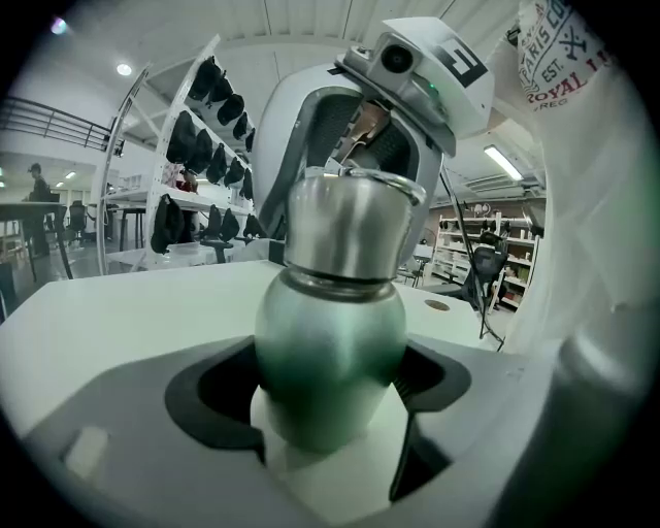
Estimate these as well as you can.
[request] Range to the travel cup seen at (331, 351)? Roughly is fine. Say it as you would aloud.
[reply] six centimetres
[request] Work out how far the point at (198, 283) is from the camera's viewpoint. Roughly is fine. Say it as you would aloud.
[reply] twenty-six centimetres
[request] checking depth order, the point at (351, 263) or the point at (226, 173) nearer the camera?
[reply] the point at (351, 263)
